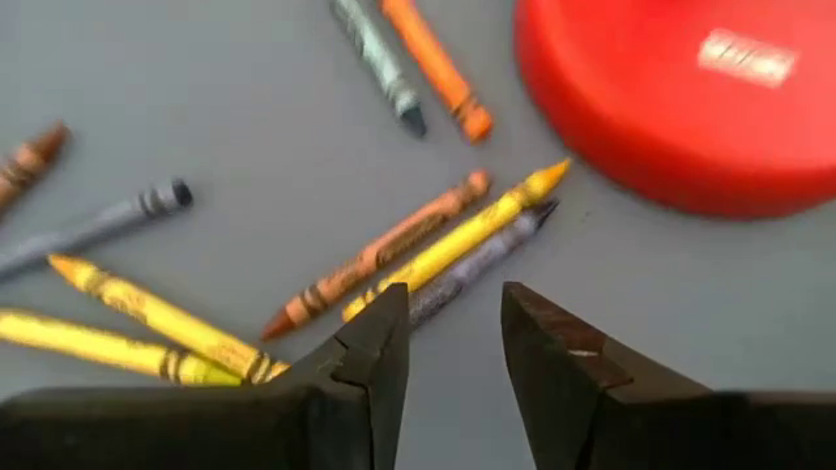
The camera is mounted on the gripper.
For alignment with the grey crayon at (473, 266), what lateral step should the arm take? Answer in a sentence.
The lateral move that lines the hand up with the grey crayon at (473, 266) is 7 mm to the right.
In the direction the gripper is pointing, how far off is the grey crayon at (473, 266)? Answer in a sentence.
The grey crayon at (473, 266) lies ahead of the gripper tips, along the gripper axis, by 32 mm.
